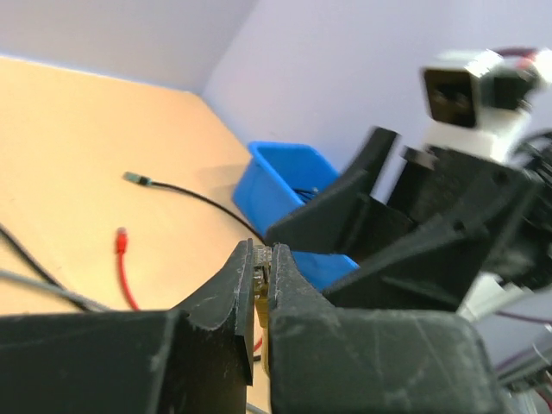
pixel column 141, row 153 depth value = 24.0 inches.
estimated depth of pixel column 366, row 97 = 30.7 inches.
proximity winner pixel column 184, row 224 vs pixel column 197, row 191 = Pixel column 184, row 224.
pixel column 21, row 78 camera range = 21.2 inches.
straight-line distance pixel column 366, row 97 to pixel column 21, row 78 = 26.1 inches.
